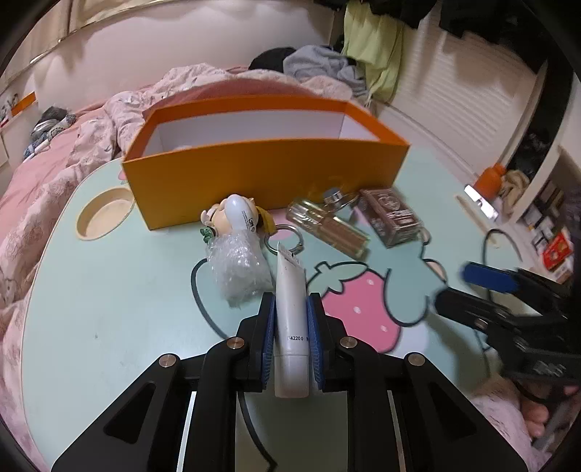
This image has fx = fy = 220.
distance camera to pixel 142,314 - 11.6 cm.
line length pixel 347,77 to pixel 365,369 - 112.4 cm.
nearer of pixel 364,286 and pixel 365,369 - Pixel 365,369.
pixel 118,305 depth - 11.6 cm.
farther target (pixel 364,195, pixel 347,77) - Pixel 347,77.
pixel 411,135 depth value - 72.1 cm.
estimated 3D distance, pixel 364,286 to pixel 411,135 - 85.1 cm.
